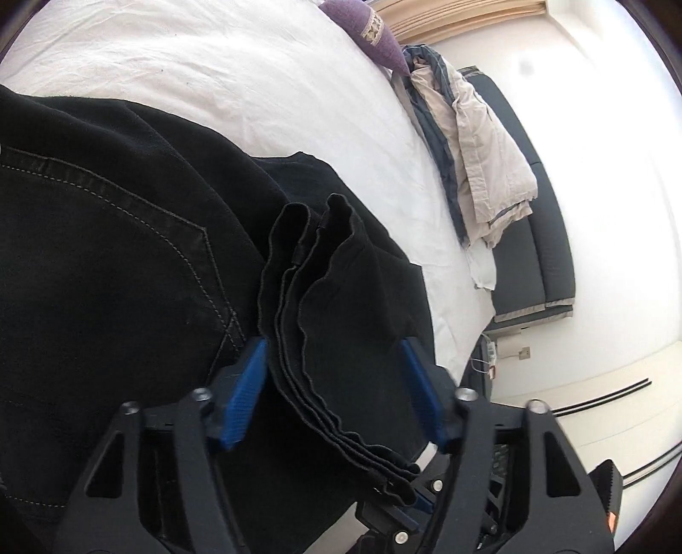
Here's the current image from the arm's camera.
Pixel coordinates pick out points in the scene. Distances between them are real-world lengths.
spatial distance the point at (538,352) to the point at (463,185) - 1564 mm
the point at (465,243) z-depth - 1144 mm
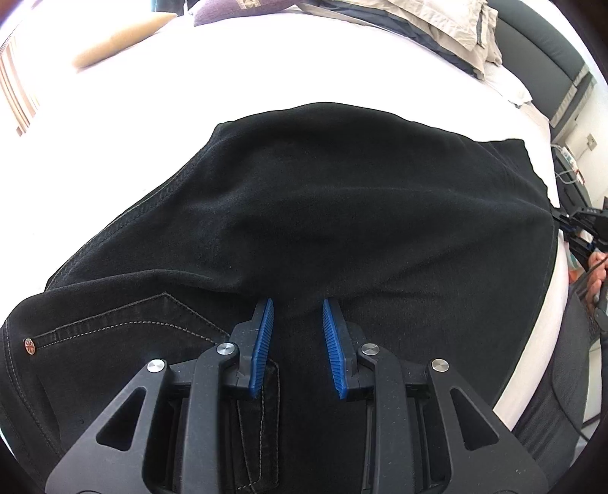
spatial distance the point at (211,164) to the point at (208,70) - 270 mm
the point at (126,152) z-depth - 188 mm
